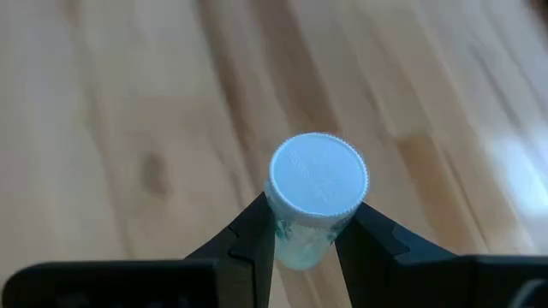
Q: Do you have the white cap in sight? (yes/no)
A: Yes.
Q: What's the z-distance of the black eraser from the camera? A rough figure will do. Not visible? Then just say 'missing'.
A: missing
